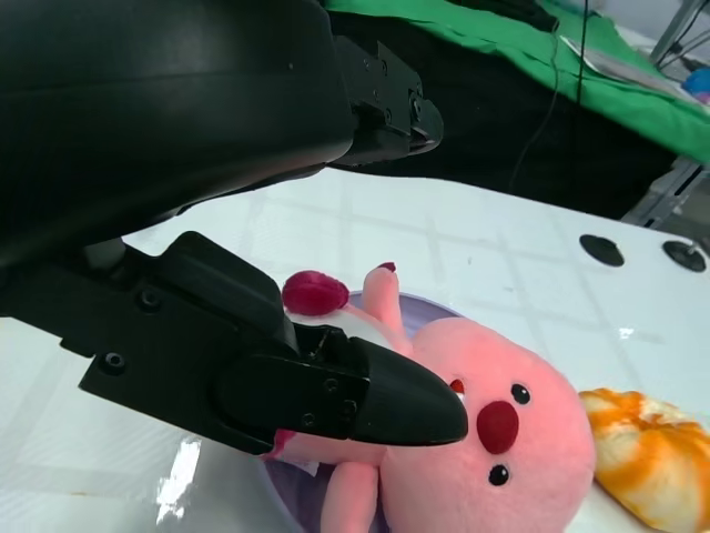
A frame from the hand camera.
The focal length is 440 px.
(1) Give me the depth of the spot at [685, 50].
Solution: 119.6 centimetres
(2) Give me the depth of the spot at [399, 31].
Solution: 70.6 centimetres
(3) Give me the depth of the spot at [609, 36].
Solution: 105.2 centimetres
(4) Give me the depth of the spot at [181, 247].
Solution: 9.6 centimetres
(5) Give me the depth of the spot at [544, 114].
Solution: 76.4 centimetres
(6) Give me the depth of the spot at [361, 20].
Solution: 68.9 centimetres
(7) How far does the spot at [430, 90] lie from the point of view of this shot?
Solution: 75.7 centimetres
